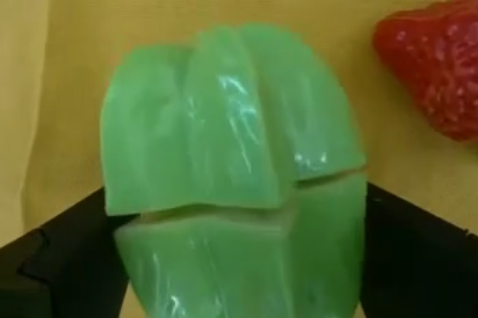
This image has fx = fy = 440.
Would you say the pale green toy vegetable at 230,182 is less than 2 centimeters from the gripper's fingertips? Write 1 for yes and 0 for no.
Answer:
0
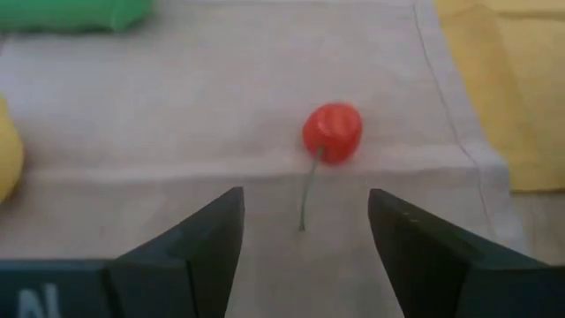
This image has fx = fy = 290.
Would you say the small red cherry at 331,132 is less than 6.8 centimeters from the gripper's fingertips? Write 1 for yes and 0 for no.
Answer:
1
